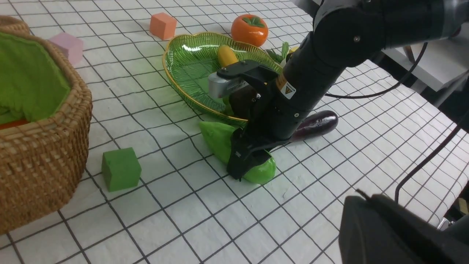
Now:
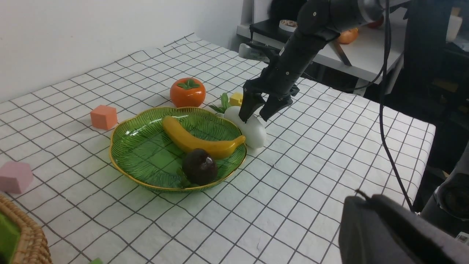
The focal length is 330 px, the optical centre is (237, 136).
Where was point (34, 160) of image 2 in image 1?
[87, 42]
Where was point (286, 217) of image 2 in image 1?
[318, 179]
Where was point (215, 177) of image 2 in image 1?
hidden
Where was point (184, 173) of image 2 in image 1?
[229, 103]
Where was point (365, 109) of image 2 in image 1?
[420, 108]
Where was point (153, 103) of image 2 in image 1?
[212, 31]
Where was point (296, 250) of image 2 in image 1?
[320, 212]
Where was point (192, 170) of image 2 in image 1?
[240, 101]
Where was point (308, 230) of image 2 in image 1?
[337, 198]
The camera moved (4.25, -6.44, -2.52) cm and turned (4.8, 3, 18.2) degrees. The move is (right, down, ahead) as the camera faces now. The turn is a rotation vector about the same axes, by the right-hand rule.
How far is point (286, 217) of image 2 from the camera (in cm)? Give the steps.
Same point in image 1: (318, 179)
Lens distortion: small
Corrected for the turn = (318, 179) rotated by (-4.8, -3, -18.2) degrees = (315, 181)
Parallax in y = 181 - 217 = -36 px
Pixels from centre = 181 - 136 = 45 px
Depth = (focal length × move down - pixels from centre × move ahead) / parallax = (330 × (-6.44) - 45 × (-2.52)) / (-36) = (-2125.2 - (-113.4)) / (-36) = -2011.8 / (-36) = 55.9 cm
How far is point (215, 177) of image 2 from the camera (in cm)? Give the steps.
Same point in image 1: hidden, so can't triangulate
Depth ≈ 57.5 cm
